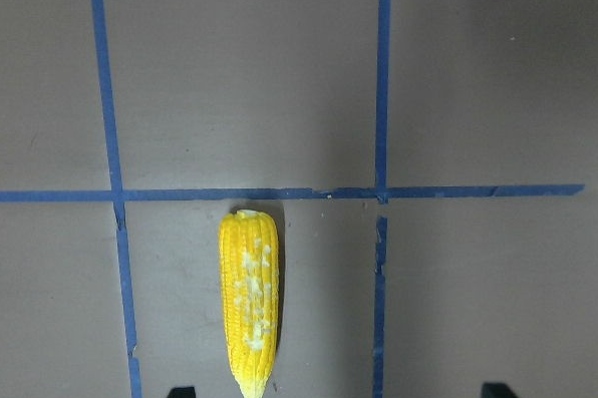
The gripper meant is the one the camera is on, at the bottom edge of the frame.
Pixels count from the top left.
Estimate the left/right move needed to align the gripper with the corn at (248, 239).
left by 5.6 cm

Give the up/down error between the gripper's forward axis and the corn, measured in the wrist camera view.
up by 2.3 cm

At what distance from the camera does the corn appear?
38.6 cm

